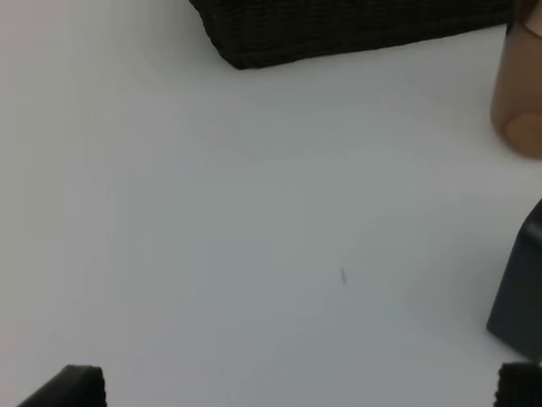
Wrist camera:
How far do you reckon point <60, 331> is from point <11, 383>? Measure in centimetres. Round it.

My estimate is 4 centimeters.

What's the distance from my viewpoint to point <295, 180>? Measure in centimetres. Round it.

Estimated at 43 centimeters.

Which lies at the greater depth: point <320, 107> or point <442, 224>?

Point <320, 107> is further.

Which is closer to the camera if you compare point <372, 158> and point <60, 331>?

Point <60, 331>, I think.

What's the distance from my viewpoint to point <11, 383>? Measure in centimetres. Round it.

I'd estimate 35 centimeters.

